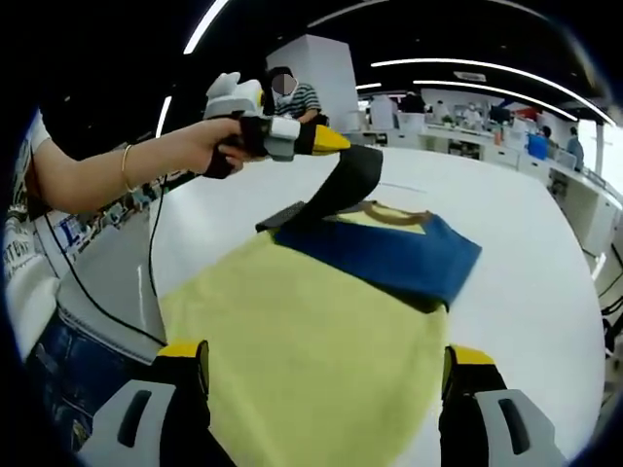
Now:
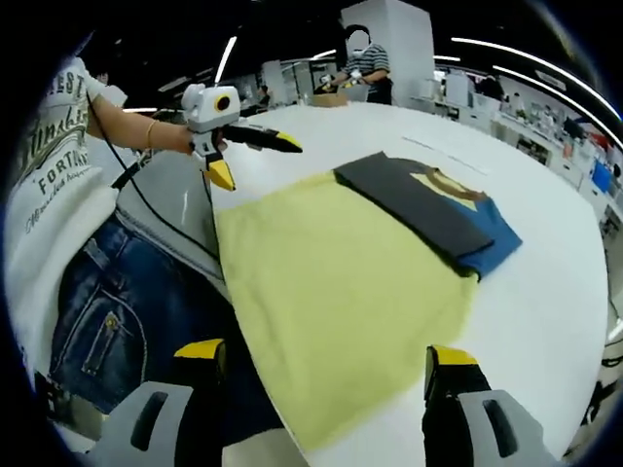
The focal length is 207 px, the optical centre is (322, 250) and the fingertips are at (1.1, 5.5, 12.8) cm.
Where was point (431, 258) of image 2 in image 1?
[389, 302]
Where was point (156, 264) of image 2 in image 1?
[106, 364]
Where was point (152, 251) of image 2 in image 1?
[100, 350]
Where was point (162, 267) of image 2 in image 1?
[113, 367]
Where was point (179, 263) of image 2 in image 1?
[129, 360]
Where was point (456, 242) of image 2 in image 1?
[411, 276]
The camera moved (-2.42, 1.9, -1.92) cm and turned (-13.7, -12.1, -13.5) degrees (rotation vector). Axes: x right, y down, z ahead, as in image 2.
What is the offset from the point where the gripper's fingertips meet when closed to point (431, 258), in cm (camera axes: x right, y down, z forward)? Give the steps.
Match in image 1: (389, 302)
Lens distortion: too large to triangulate
Estimated depth ~ 22.5 cm
Right of the camera ~ 13.2 cm
Down from the camera ~ 0.9 cm
Offset = (right, down, depth) - fingertips = (13.2, 0.9, 22.5) - (1.1, 5.5, 12.8) = (12.1, -4.6, 9.7) cm
Would the fingertips close on that exact spot? no
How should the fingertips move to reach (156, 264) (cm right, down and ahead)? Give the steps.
Match in image 1: (106, 364)
Lens distortion: too large to triangulate
Estimated depth ~ 17.1 cm
Right of the camera ~ -18.1 cm
Down from the camera ~ 1.4 cm
Offset = (right, down, depth) - fingertips = (-18.1, 1.4, 17.1) - (1.1, 5.5, 12.8) = (-19.2, -4.1, 4.3) cm
Would the fingertips close on that exact spot? no
